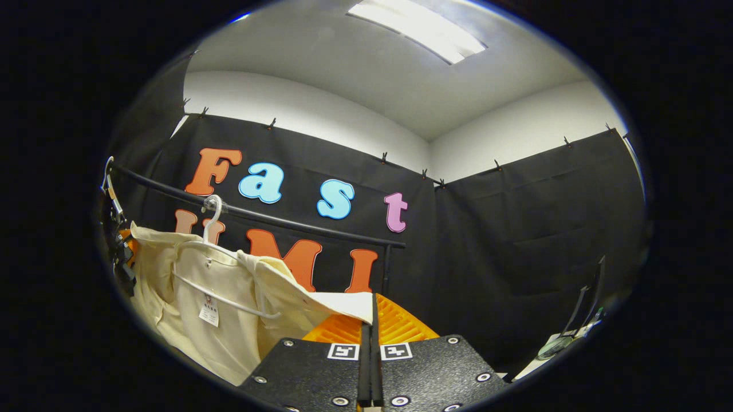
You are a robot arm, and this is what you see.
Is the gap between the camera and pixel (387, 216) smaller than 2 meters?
yes
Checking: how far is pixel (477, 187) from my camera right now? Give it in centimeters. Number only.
130.0
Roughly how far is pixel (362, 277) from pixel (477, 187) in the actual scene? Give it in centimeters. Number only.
118.0
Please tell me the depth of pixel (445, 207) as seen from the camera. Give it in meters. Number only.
1.479
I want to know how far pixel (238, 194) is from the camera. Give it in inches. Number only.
31.4
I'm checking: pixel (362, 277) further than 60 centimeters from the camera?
yes
